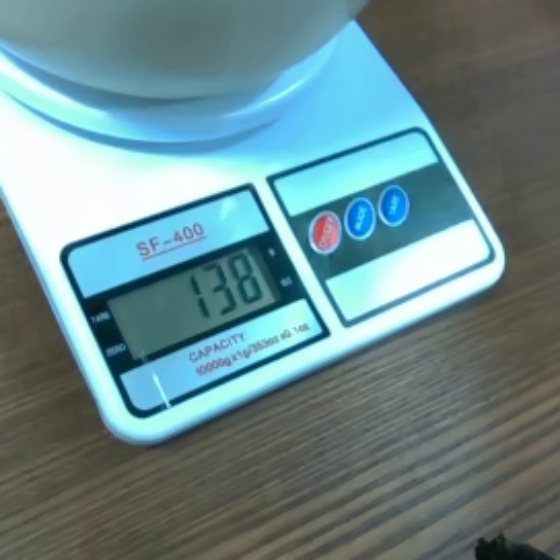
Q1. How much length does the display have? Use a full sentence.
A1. The span of the display along its longest direction is 2.0 in.

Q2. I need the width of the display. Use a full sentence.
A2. A gripper closing on the display needs an opening of about 0.8 in.

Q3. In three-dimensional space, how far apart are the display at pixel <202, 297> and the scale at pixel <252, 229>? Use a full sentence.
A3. Going straight from the display at pixel <202, 297> to the scale at pixel <252, 229> covers 1.1 in.

